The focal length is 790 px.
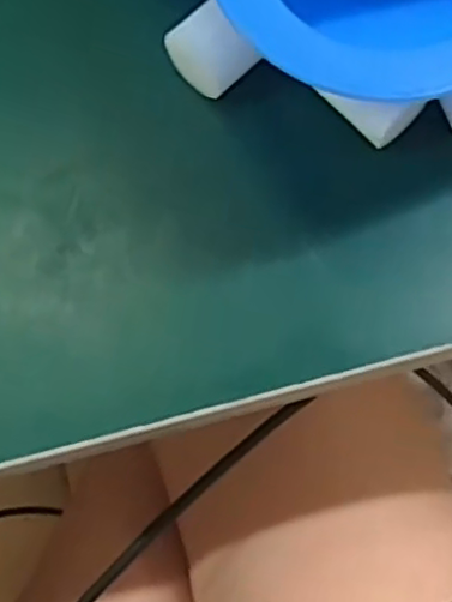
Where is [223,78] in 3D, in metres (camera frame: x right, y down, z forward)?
(-0.001, -0.060, 0.212)

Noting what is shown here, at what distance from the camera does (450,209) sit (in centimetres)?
21.9

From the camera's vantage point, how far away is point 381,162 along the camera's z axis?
0.22 m

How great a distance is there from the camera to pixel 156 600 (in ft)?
1.18

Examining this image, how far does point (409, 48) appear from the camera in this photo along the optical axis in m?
0.17

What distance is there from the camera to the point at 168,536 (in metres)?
0.37

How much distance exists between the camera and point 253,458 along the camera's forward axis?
14.58 inches

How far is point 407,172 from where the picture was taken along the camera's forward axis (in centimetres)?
21.7

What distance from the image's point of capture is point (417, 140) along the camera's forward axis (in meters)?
0.21

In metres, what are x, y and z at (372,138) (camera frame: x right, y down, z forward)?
(0.039, -0.043, 0.210)

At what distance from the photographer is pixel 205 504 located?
1.211 feet
